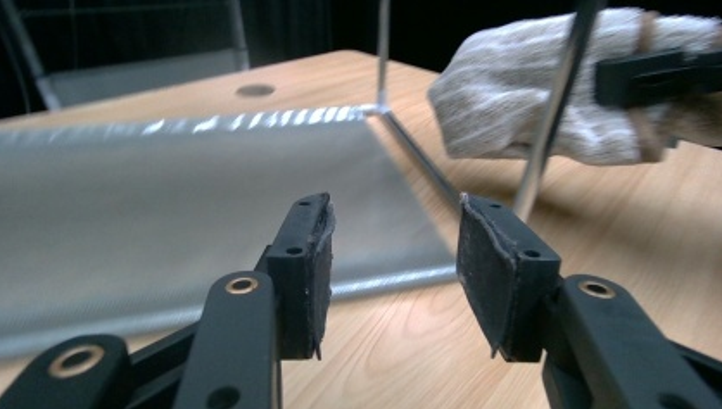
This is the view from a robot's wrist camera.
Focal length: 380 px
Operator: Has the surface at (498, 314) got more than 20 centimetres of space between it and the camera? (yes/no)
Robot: no
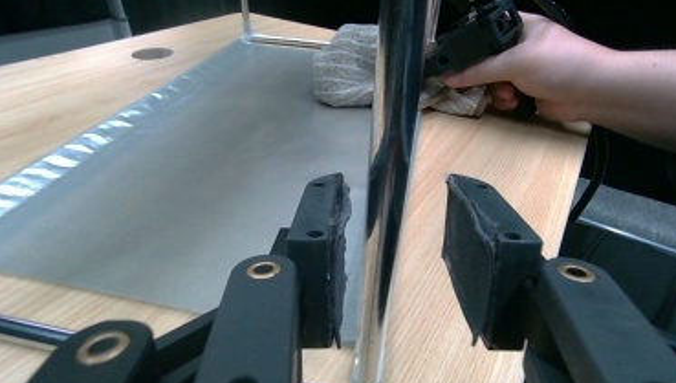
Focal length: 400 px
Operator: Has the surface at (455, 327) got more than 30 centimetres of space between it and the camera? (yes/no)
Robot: no
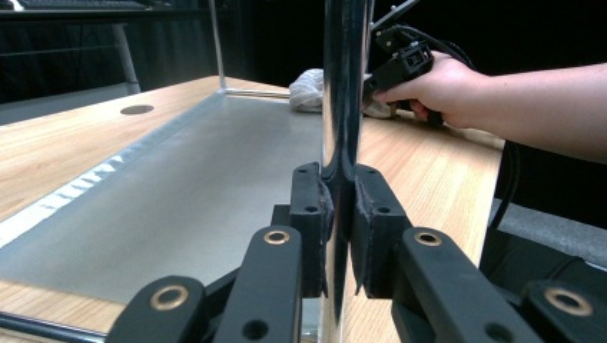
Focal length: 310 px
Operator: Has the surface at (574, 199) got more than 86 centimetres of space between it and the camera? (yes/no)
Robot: yes
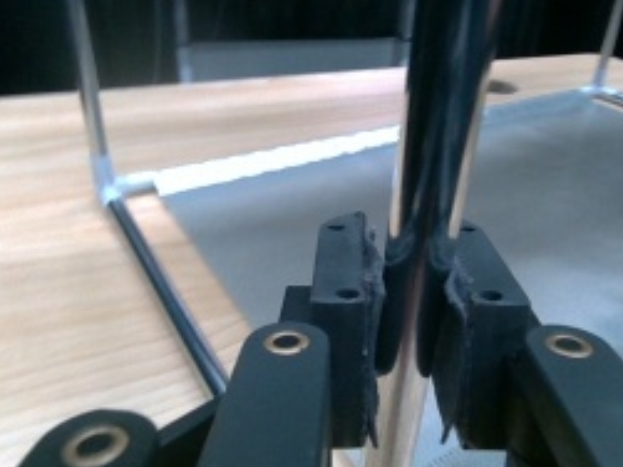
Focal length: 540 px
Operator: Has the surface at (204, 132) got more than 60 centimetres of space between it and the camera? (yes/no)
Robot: no
